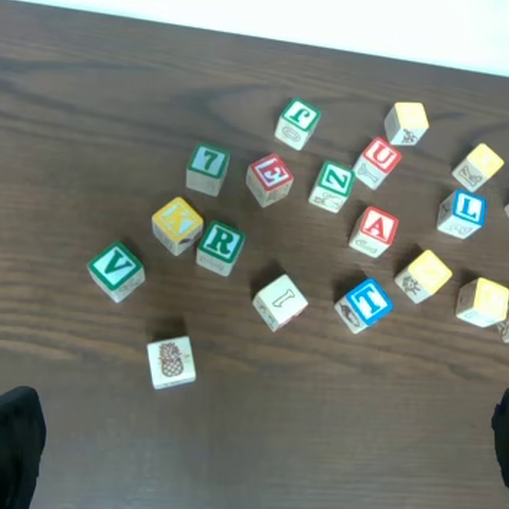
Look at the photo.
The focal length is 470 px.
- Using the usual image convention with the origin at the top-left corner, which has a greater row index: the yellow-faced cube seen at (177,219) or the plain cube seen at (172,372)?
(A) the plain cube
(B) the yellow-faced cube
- A
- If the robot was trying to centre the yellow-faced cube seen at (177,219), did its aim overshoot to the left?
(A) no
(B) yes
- A
